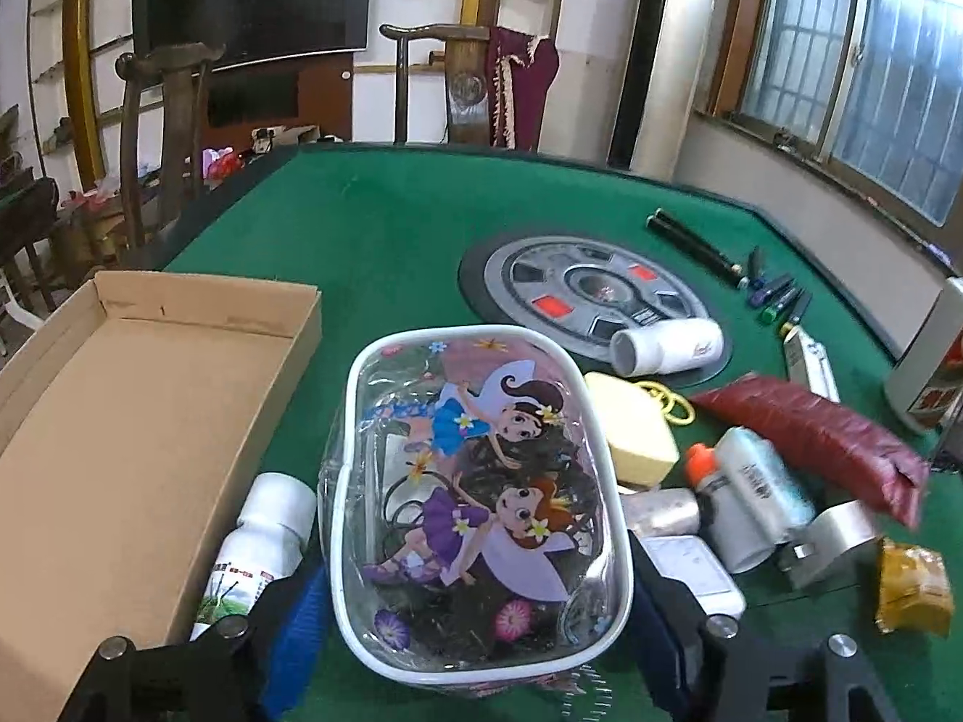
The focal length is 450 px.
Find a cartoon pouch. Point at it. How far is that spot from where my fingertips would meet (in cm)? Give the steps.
Where the fingertips would meet: pixel (476, 534), depth ≈ 13.1 cm
Cartoon pouch: pixel (472, 517), depth ≈ 10.2 cm
Forward = object depth - fingertip depth = 10.2 - 13.1 = -2.9 cm
Right of the fingertips ≈ -0.1 cm
Down from the fingertips ≈ -1.2 cm
Straight-line distance = sqrt(forward^2 + right^2 + down^2) = sqrt((-2.9)^2 + (-0.1)^2 + (-1.2)^2) = 3.1 cm
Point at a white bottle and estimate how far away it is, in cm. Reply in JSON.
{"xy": [262, 550], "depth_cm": 13.8}
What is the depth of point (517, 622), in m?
0.091
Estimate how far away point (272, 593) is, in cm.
8.5
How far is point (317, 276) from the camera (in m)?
0.323
